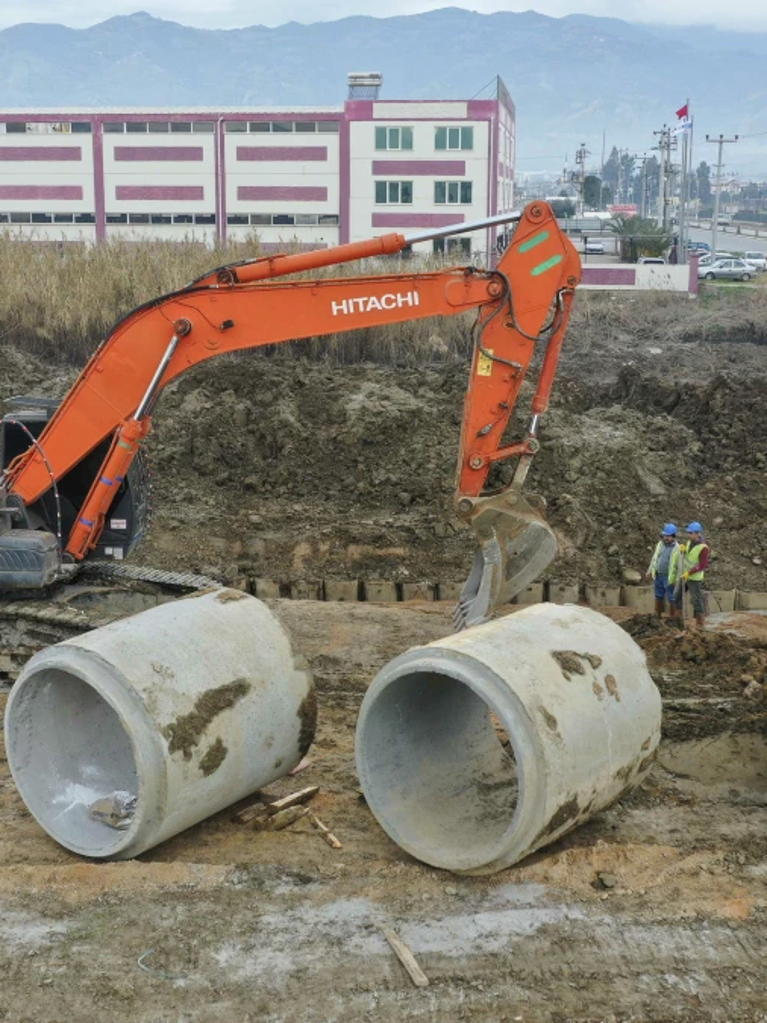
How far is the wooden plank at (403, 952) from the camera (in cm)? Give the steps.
Endpoints: (384, 924), (424, 987)
Real size ≈ 39.4 cm
Apparent size = √((424 - 384)² + (987 - 924)²) = 75 px
Focal length ≈ 1320 px
Distance = focal length · real size / apparent size = 1320 · 39.4 / 75 = 693.4 cm
